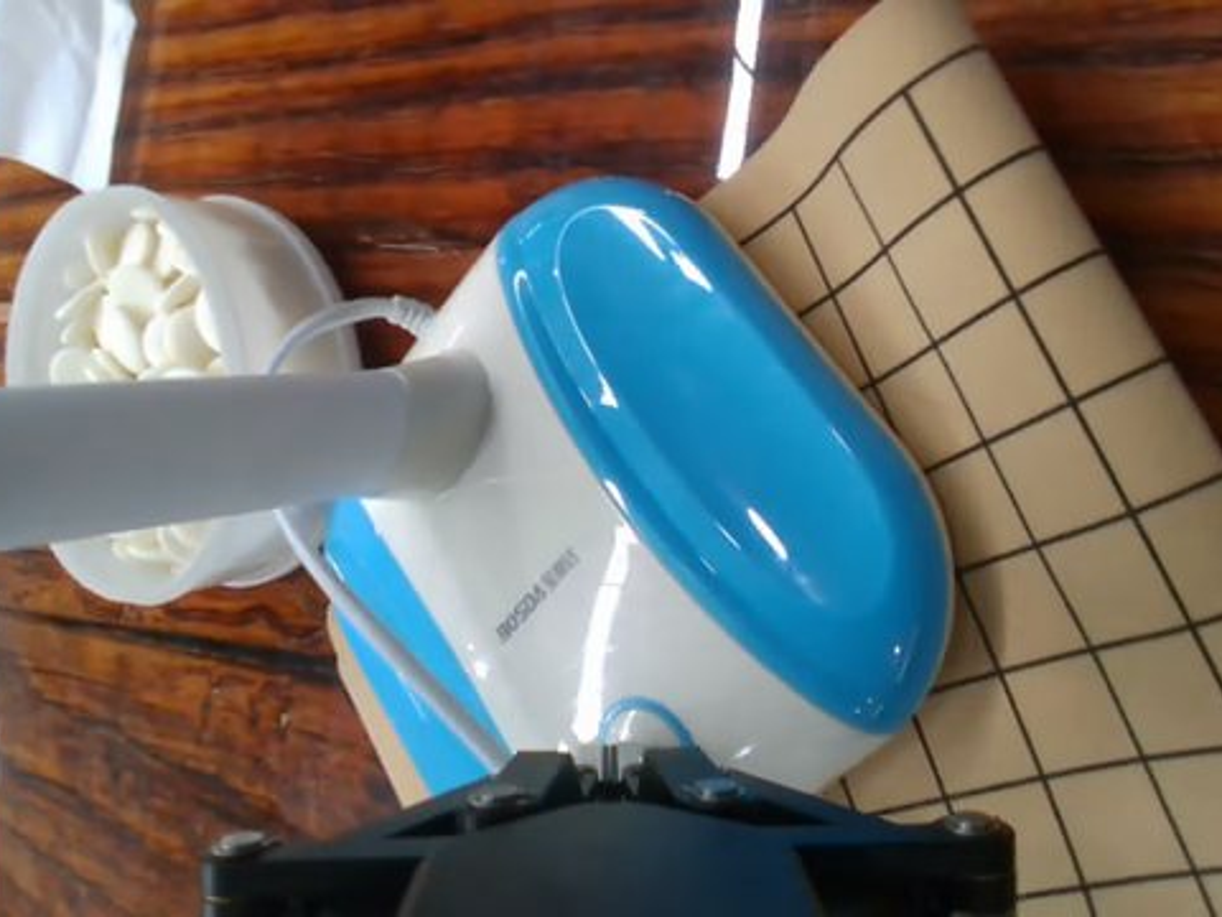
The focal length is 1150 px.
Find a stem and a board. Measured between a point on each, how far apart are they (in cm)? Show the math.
Stem: pixel (133, 459), depth ~ 22.2 cm
Board: pixel (1075, 459), depth ~ 21.8 cm
Gap across the image ~ 18.0 cm
Depth gap = 22.2 - 21.8 = 0.4 cm
Total distance = sqrt(gap across the image**2 + depth gap**2) = sqrt(18.0**2 + 0.4**2) = 18.0 cm
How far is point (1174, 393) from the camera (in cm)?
20.7
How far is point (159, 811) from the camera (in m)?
0.460
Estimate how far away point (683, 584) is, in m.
0.256
